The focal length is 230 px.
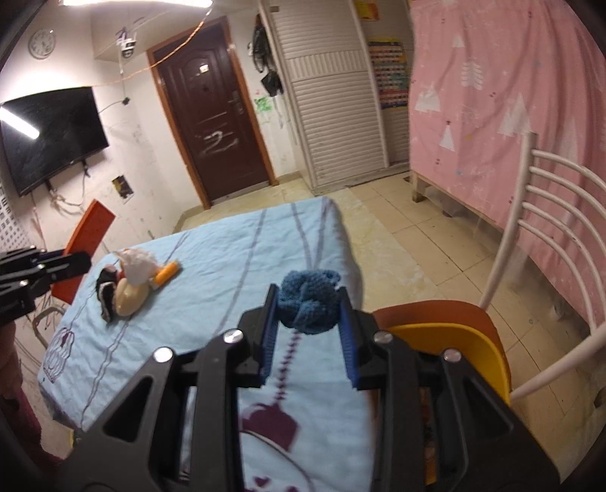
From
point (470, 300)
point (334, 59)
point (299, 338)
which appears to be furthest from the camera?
point (334, 59)

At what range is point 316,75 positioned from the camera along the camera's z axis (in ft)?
4.954

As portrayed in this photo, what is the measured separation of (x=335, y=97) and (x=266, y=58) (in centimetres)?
66.6

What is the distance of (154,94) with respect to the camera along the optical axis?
1688 millimetres

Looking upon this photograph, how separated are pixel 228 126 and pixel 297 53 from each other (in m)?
1.106

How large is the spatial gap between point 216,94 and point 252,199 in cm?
122.0

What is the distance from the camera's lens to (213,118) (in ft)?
6.797

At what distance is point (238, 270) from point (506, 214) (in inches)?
45.92

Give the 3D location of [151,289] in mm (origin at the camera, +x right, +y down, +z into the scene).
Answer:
(-230, 76, 284)

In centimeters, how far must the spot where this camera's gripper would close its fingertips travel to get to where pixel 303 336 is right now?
7.3

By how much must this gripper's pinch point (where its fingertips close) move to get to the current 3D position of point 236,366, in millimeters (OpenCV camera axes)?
(-25, 7, -60)

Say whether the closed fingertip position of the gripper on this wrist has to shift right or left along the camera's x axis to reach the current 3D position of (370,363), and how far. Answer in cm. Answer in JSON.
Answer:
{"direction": "right", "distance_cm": 2.1}

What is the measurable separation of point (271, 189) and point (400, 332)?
2.379m

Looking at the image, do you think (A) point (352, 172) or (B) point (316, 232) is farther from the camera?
(A) point (352, 172)

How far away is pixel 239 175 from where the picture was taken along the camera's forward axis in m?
2.468

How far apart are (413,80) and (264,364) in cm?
169.5

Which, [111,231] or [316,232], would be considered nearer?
[316,232]

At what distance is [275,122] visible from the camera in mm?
2202

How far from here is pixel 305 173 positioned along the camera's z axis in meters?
2.141

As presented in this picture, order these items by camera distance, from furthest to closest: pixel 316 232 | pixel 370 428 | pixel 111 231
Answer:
pixel 111 231, pixel 316 232, pixel 370 428

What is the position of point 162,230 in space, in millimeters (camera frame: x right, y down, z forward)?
(-1392, -80, 1936)

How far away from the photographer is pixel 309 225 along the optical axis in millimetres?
314

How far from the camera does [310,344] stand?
177mm

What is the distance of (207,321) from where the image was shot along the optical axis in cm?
21.7

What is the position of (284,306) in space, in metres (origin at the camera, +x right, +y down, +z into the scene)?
(-0.010, 0.031, 0.103)

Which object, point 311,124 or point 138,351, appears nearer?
point 138,351

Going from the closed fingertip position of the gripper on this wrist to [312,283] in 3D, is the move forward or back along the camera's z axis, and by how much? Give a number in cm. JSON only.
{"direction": "back", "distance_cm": 2.4}
